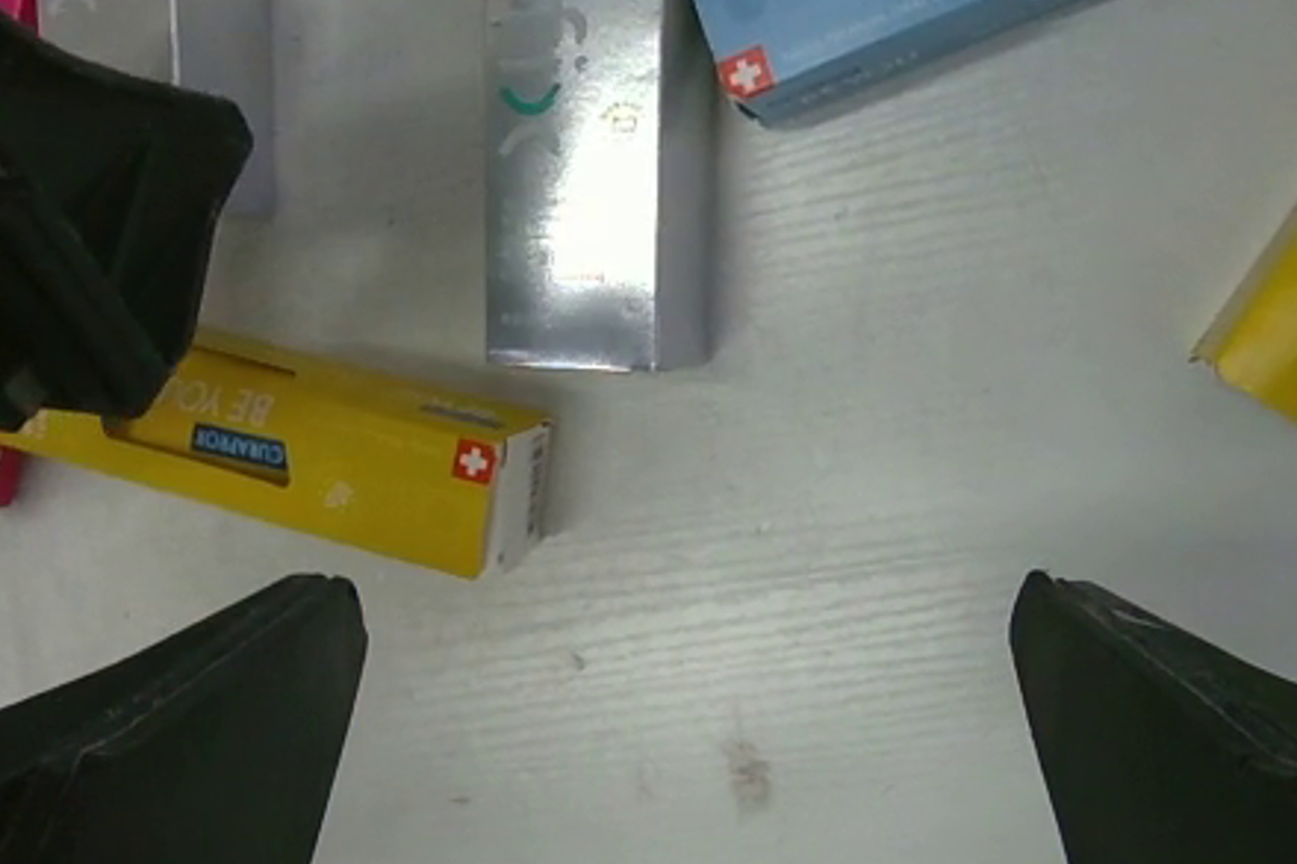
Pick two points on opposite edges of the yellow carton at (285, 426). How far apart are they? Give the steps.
Actual size: about 4.5 cm
Edge pixels: (263, 517), (303, 357)
Size in pixels = sqrt((303 - 263)^2 + (517 - 357)^2) = 165 px
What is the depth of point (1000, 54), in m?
0.267
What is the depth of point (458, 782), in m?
0.331
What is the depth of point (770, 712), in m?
0.302
